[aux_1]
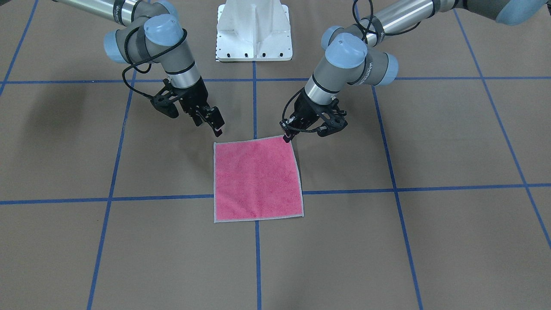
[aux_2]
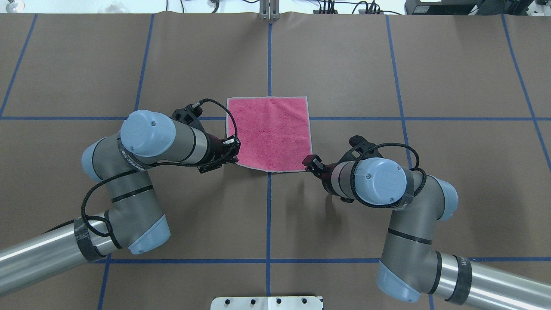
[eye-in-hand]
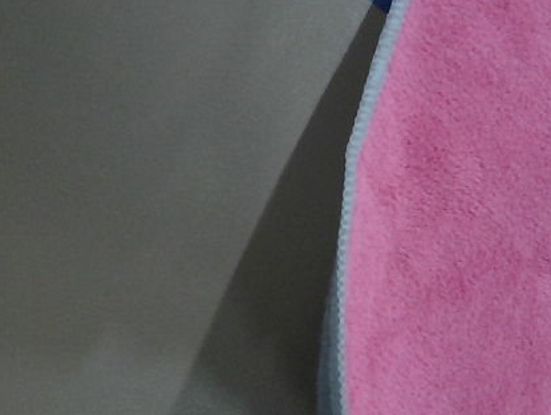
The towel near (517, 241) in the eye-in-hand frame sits 0.230 m from the camera.
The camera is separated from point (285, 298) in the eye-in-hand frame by 0.201 m.
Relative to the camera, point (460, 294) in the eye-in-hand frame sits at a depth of 0.222 m.
